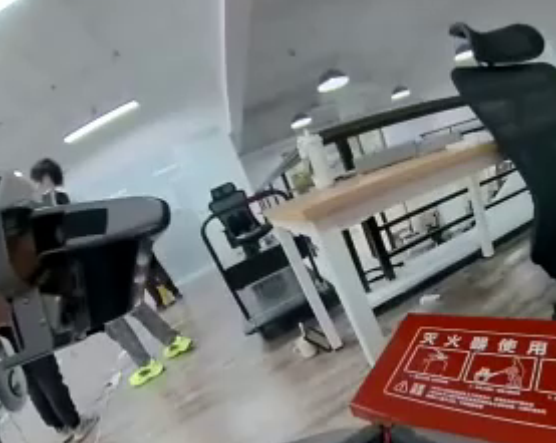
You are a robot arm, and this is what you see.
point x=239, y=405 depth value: 1342mm
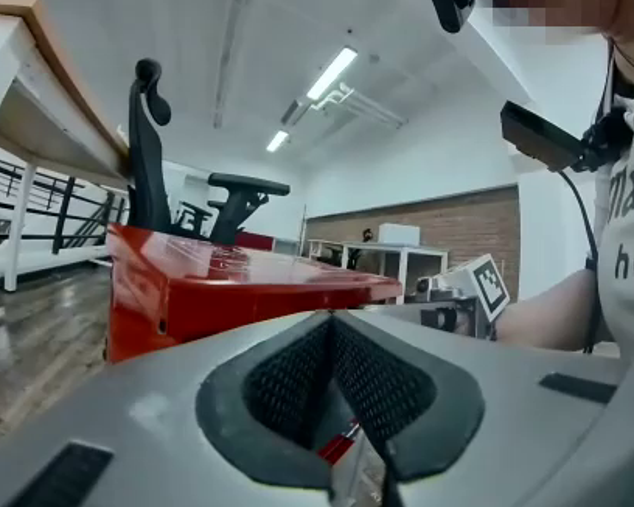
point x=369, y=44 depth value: 2310mm
